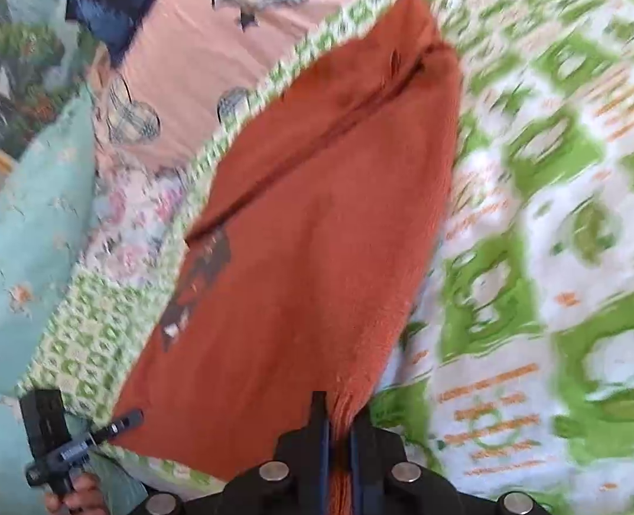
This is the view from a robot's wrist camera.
Prompt: Quick one: depth of the surface at column 456, row 270 in centimetres? Round it. Return JSON.
Response: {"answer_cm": 13}

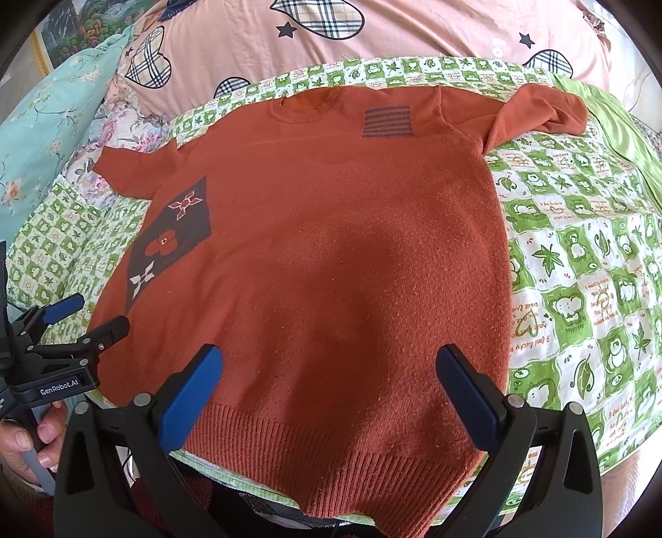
Prompt: Quick one: depth of the surface at column 298, row 117 in centimetres? Round it. Return JSON.
Response: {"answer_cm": 37}

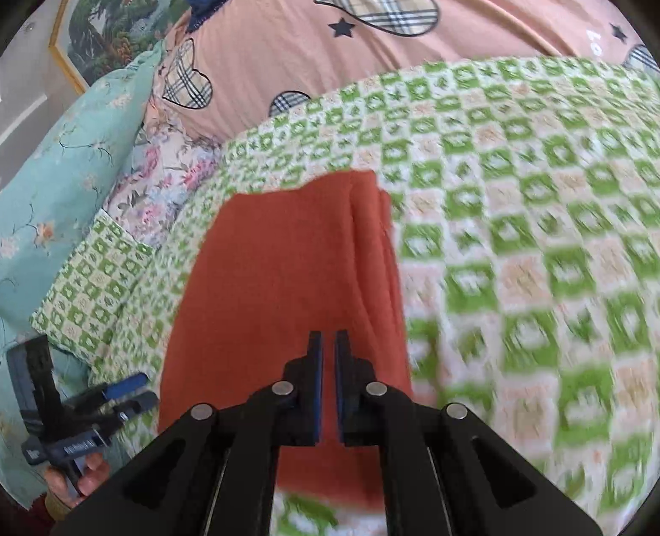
Prompt: Quick one: depth of the surface at column 522, row 252 in centimetres? Round it. Return JSON.
Response: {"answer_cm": 16}

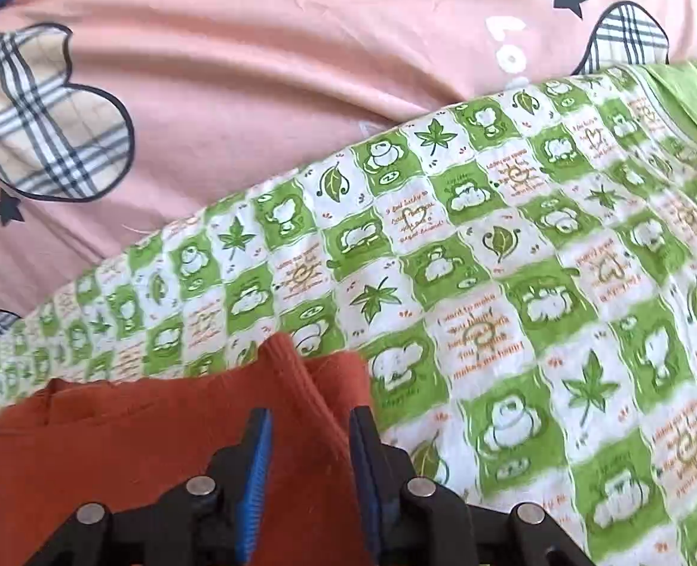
Prompt: Quick one: depth of the surface at column 381, row 118 in centimetres? Round it. Return JSON.
Response: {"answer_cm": 26}

